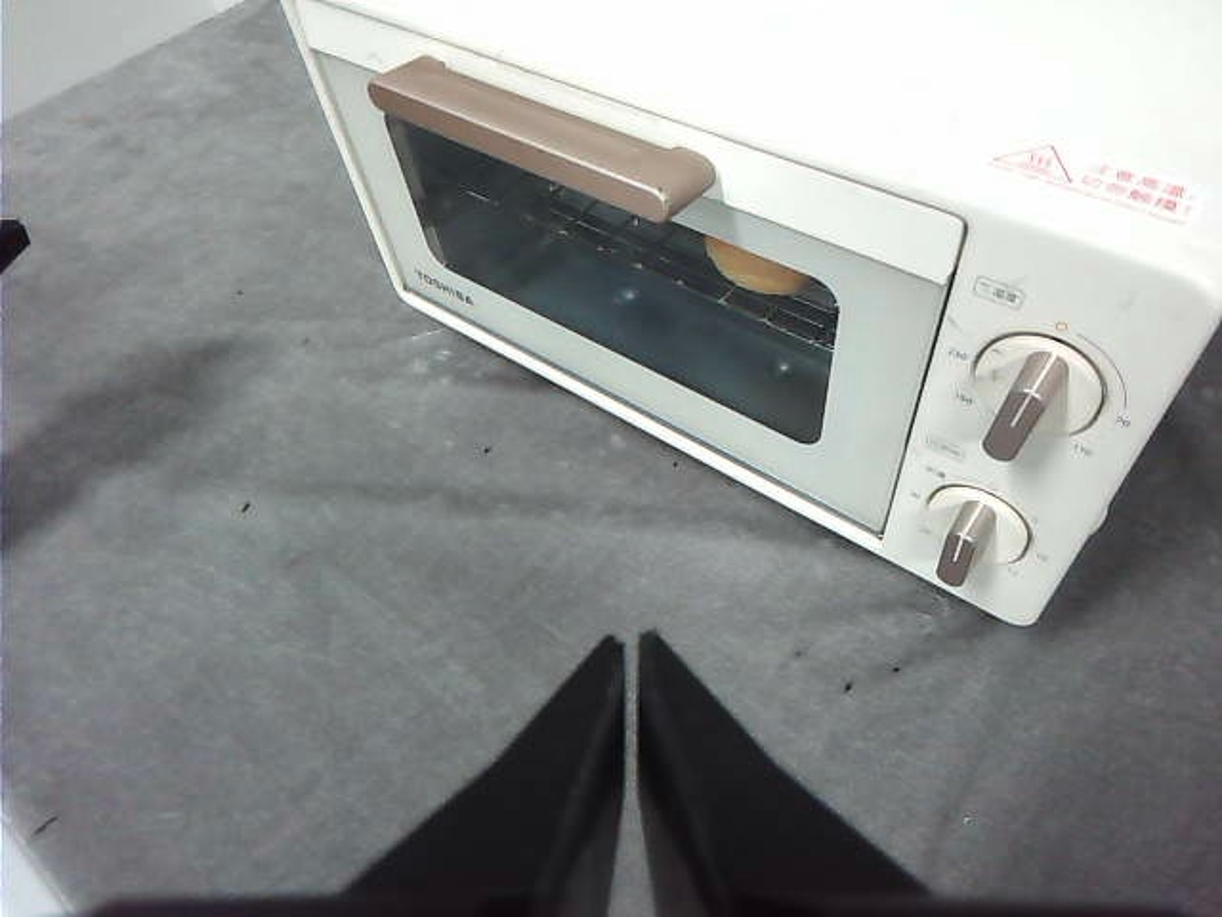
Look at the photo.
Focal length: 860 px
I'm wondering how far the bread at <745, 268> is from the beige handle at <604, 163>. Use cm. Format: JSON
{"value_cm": 7.7}
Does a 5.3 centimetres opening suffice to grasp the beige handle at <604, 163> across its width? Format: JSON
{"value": true}
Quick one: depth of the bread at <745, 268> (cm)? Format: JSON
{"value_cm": 32.7}
